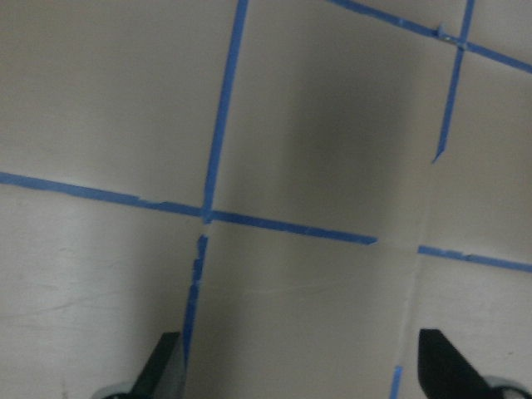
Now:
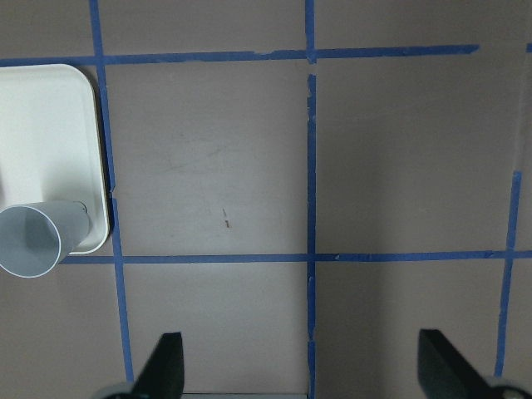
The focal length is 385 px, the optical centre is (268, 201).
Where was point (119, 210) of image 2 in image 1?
out of view
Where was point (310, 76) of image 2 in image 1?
[201, 236]
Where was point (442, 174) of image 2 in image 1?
[324, 362]
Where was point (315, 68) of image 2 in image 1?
[208, 229]
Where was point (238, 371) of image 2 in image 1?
out of view
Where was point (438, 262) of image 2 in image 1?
out of view
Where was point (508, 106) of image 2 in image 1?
[395, 301]
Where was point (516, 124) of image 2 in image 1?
[401, 319]
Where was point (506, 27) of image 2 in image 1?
[404, 225]
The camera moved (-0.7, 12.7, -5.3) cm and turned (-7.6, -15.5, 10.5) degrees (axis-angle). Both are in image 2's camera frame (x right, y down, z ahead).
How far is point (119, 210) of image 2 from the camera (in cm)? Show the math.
In image 1: out of view, so can't triangulate
Depth by eye: about 46.9 cm
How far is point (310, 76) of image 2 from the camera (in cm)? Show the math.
In image 1: (201, 236)
Lens distortion: small
With the camera's turn undone = (201, 236) rotated by (7.6, 15.5, -10.5) degrees = (308, 187)
Shift in y = 187 - 76 = 111 px
Pixels from centre = 187 - 201 = -14 px
Depth = (focal length * move down - pixels from centre * move ahead) / shift = (385 * 12.7 - (-14) * (-5.3)) / 111 = (4889.5 - 74.2) / 111 = 4815.3 / 111 = 43.4 cm
